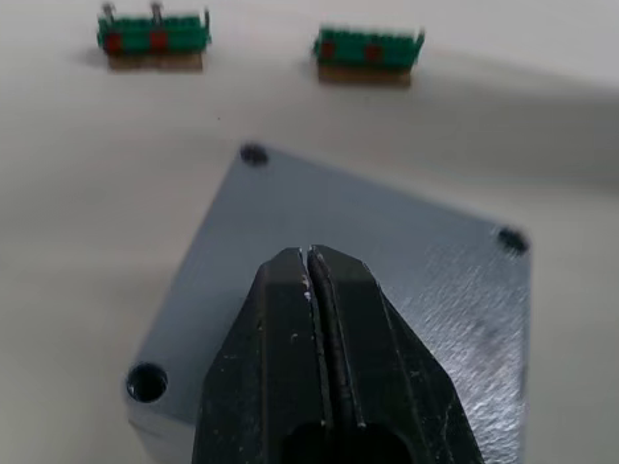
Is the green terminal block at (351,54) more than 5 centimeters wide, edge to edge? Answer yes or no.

no

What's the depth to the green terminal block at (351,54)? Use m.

0.226 meters

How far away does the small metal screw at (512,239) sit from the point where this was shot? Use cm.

12.3 centimeters

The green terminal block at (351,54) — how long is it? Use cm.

4.6 centimeters

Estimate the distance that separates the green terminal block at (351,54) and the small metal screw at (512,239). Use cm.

13.0 centimeters

